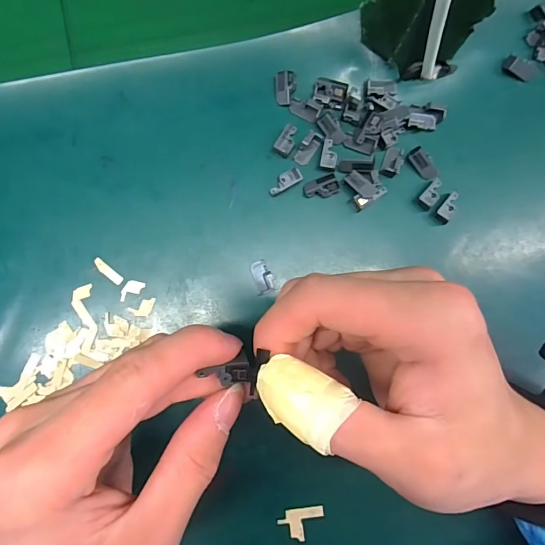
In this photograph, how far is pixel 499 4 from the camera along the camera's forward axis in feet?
0.93

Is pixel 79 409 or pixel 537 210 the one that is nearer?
pixel 79 409

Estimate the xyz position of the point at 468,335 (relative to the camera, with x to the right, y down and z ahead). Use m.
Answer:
(0.063, 0.020, 0.134)

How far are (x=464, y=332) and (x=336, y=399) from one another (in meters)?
0.05

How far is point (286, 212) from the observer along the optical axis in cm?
26.2

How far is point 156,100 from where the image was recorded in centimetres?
26.0

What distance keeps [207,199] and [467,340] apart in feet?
0.58

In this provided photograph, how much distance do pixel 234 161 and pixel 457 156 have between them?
152 millimetres

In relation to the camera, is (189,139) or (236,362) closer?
(236,362)

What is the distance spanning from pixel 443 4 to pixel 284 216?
145 millimetres

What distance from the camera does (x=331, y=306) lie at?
14.2 cm

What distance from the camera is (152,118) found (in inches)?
10.21

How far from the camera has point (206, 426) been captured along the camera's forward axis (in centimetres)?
15.4

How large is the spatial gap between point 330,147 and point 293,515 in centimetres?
22.8

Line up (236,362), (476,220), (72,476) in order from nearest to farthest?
(72,476) → (236,362) → (476,220)

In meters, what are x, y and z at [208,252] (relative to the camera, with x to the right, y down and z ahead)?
(-0.041, -0.013, 0.256)

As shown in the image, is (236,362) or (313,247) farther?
(313,247)

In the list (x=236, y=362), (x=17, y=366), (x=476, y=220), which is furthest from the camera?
(x=476, y=220)

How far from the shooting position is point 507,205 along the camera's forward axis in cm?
27.6

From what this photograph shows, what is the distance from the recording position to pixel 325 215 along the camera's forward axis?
265 mm

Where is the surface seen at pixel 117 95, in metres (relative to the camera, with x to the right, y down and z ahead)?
(-0.105, -0.120, 0.258)

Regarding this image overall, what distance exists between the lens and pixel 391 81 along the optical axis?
269 mm

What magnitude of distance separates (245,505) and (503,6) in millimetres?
377
